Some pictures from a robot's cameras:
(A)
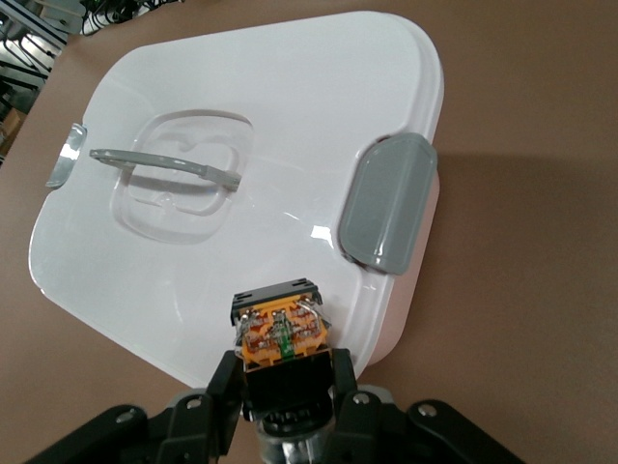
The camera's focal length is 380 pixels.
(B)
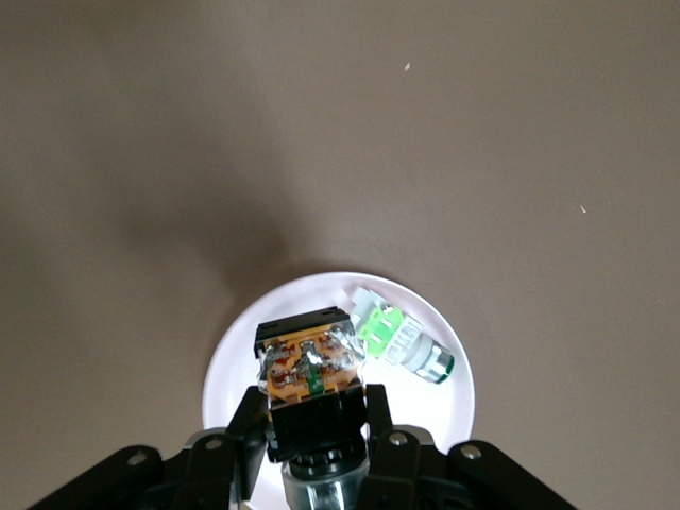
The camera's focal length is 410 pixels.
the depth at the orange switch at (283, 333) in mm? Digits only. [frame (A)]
138

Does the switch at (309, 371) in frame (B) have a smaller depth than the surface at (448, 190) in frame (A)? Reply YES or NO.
YES

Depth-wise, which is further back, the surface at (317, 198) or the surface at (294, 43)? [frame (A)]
surface at (294, 43)

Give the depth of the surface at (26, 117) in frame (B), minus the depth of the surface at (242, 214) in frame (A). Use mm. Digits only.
49

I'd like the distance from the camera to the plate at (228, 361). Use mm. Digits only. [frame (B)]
279

